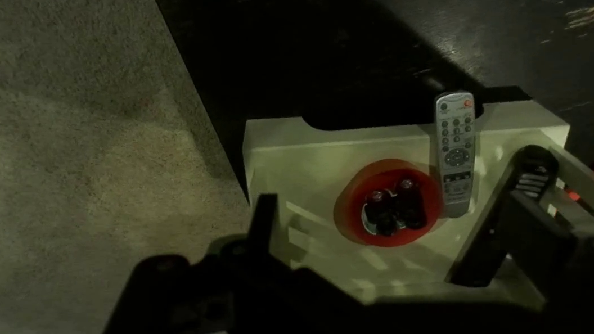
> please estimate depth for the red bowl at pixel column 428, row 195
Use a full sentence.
Seen from the camera, the red bowl at pixel column 428, row 195 lies at a depth of 507 millimetres.
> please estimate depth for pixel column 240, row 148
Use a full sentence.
Seen from the camera, pixel column 240, row 148 lies at a depth of 602 millimetres.
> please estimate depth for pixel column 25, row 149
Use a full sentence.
Seen from the camera, pixel column 25, row 149 lies at a depth of 1044 millimetres.
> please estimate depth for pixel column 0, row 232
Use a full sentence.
Seen from the camera, pixel column 0, row 232 lies at a depth of 1171 millimetres.
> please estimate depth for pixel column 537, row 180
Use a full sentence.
Seen from the camera, pixel column 537, row 180 lies at a depth of 514 millimetres.
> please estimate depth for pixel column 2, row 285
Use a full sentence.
Seen from the camera, pixel column 2, row 285 lies at a depth of 1271 millimetres.
